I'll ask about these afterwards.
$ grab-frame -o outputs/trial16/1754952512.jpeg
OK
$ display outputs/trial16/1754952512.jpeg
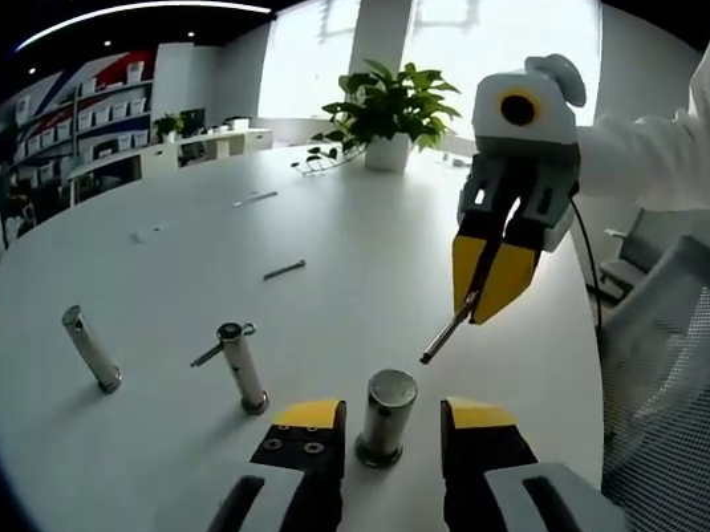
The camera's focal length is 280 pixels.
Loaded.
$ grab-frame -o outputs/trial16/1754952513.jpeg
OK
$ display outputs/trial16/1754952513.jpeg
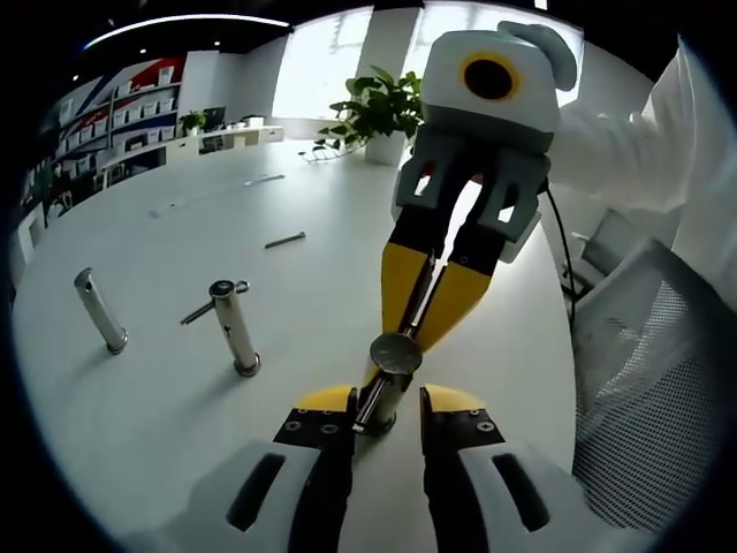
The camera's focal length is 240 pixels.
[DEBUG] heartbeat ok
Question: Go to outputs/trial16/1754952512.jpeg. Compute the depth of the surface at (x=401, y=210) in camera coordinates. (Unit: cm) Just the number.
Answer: 50.3

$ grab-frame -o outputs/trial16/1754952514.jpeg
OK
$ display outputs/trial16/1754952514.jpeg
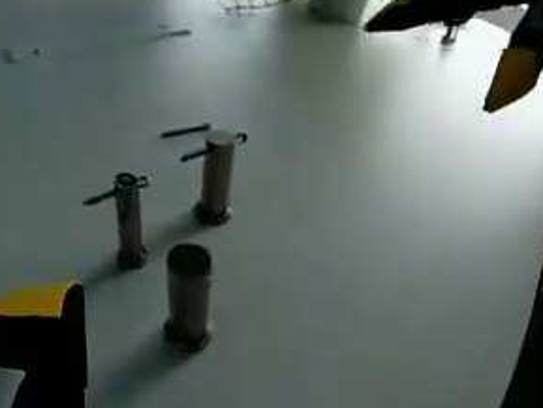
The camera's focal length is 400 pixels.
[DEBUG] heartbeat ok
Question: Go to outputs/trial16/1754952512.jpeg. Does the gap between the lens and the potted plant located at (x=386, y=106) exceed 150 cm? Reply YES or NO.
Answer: NO

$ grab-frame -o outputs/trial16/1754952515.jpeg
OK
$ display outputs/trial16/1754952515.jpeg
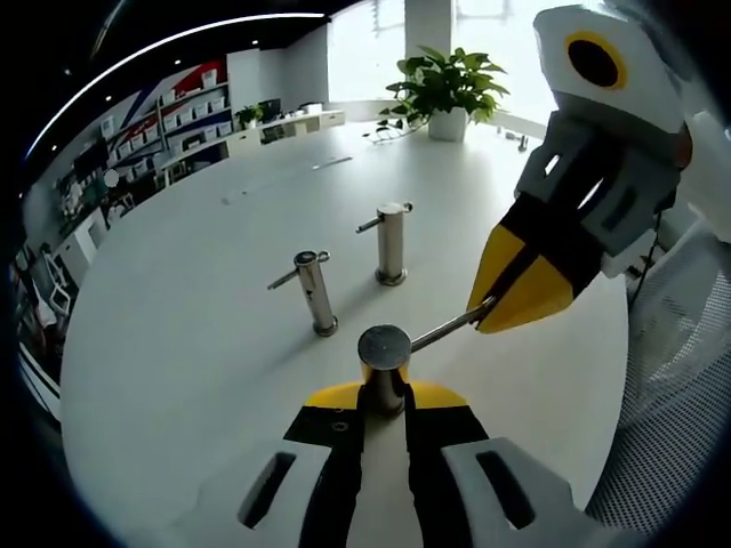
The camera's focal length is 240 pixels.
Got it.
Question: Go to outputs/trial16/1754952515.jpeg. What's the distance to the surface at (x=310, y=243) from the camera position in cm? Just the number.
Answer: 25.0

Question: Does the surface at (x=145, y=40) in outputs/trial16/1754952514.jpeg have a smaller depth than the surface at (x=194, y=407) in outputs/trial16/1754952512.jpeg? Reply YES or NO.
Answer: NO

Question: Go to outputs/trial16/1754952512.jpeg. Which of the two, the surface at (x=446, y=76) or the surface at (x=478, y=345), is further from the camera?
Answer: surface at (x=446, y=76)

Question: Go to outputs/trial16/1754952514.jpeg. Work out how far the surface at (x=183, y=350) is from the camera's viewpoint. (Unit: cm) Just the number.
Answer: 20.2

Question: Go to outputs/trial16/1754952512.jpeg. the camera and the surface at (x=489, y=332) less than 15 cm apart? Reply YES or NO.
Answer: NO

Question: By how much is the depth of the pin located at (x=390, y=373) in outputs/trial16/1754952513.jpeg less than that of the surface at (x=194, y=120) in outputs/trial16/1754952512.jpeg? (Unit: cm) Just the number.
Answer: 276.1

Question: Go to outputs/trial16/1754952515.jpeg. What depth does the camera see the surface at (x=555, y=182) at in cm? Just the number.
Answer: 8.6

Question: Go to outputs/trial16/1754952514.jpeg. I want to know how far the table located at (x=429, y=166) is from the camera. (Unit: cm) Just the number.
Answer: 39.8

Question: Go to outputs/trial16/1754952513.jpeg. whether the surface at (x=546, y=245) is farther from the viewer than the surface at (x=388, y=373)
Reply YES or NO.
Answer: YES

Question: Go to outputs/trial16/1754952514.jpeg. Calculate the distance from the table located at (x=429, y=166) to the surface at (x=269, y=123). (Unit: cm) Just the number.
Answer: 17.5

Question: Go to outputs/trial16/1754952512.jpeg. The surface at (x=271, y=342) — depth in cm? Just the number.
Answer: 20.4

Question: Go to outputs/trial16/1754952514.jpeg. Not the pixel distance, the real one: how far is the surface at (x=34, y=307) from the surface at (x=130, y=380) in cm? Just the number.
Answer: 11.2

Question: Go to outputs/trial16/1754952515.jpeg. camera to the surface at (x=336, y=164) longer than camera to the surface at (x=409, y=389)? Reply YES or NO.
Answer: YES

